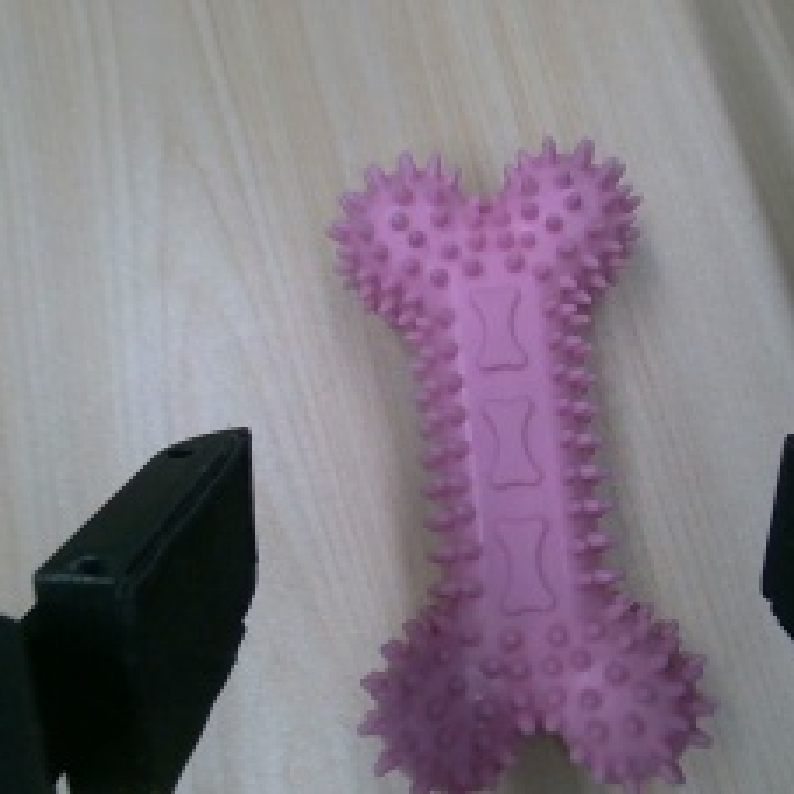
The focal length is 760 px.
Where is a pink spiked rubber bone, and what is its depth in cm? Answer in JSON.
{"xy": [536, 652], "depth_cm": 12.3}
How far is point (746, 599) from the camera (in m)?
0.149
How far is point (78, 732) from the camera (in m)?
0.069
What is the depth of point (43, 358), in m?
0.170
